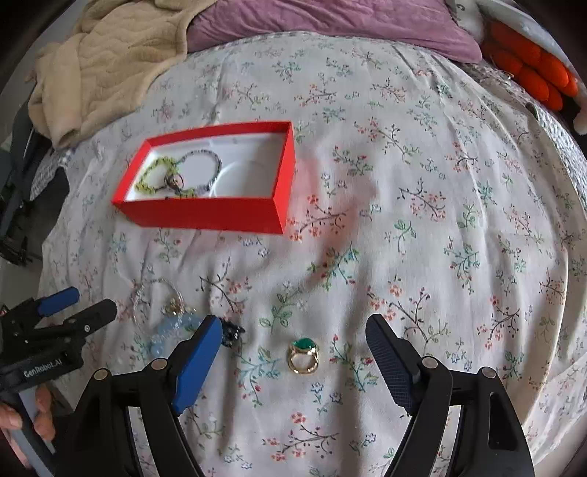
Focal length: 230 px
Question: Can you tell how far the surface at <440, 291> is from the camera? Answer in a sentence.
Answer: From the viewpoint of this photo, the surface at <440, 291> is 166 mm away.

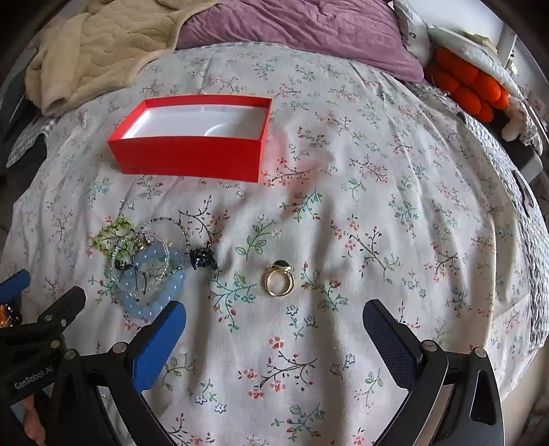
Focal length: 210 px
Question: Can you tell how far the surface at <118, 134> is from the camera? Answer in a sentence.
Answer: From the viewpoint of this photo, the surface at <118, 134> is 172 mm away.

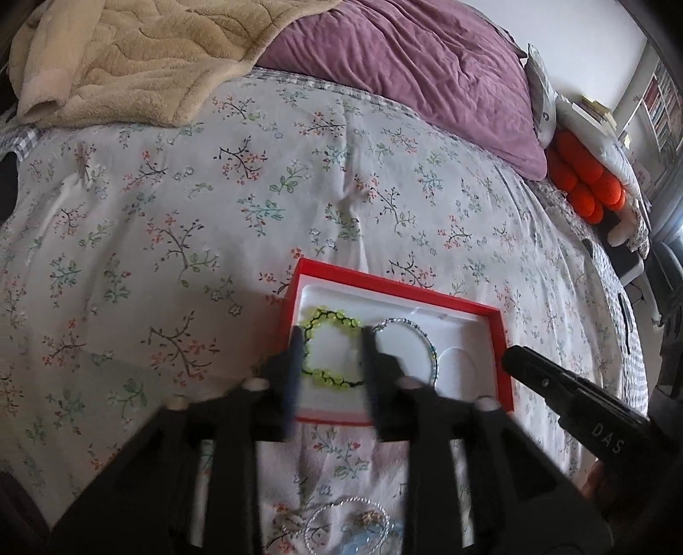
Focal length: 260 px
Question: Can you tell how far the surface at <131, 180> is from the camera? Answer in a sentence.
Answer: From the viewpoint of this photo, the surface at <131, 180> is 219 mm away.

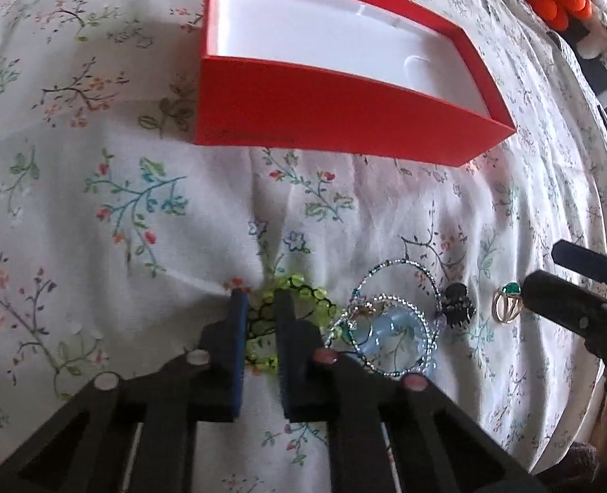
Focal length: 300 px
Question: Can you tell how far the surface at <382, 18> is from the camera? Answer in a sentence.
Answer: From the viewpoint of this photo, the surface at <382, 18> is 141 mm away.

